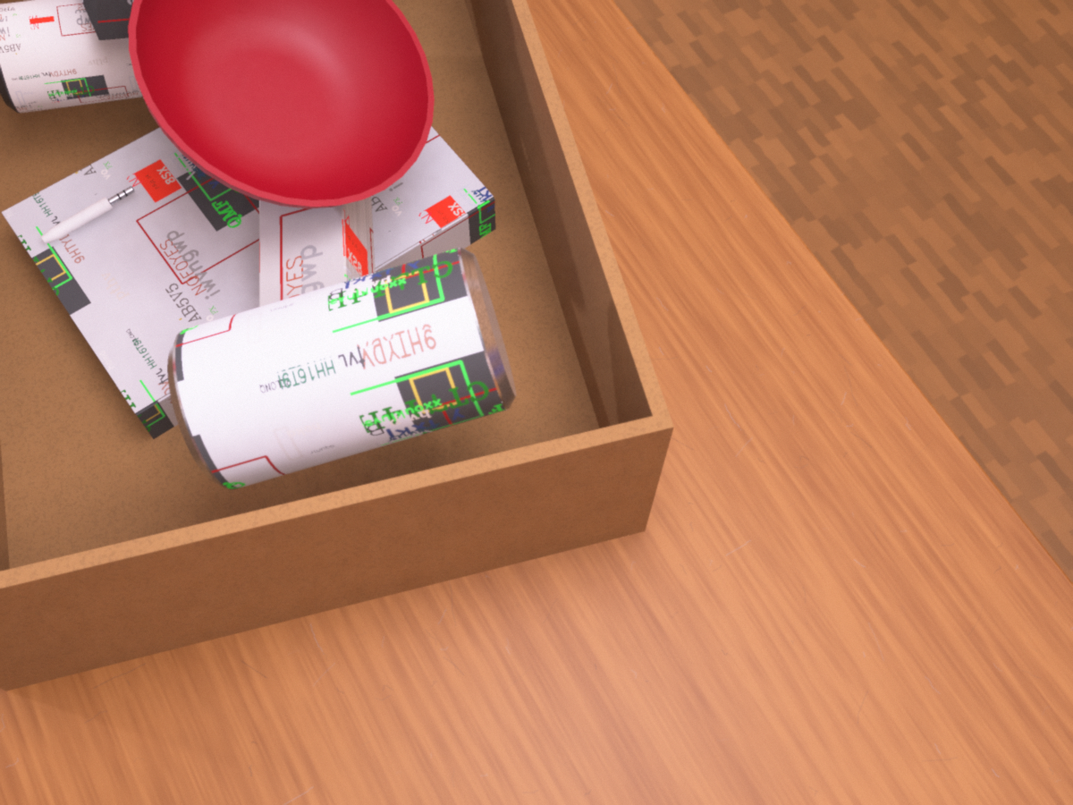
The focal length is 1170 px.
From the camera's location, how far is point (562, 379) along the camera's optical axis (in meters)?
0.59

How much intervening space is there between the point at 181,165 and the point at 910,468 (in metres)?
0.40

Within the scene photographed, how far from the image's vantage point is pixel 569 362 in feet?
1.97

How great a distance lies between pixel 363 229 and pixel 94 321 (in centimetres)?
14.0

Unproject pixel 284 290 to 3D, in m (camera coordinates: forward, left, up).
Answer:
(0.530, 0.114, 0.051)

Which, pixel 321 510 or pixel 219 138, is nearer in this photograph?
pixel 321 510

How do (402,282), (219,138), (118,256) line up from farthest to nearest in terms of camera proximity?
(118,256) > (219,138) > (402,282)

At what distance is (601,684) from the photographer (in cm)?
53.1

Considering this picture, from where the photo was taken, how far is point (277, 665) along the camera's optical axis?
1.749 feet

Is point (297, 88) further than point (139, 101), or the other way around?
point (139, 101)

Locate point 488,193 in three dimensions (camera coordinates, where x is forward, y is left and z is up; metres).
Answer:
(0.609, 0.025, 0.108)

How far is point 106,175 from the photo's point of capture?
2.006ft

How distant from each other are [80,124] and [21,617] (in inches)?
12.68

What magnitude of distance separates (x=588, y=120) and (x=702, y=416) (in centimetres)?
19.4

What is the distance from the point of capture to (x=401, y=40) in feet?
1.83

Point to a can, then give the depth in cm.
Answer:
(340,370), 43.0 cm

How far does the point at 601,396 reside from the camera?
1.830 ft

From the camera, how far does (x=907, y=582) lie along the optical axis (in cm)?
55.3
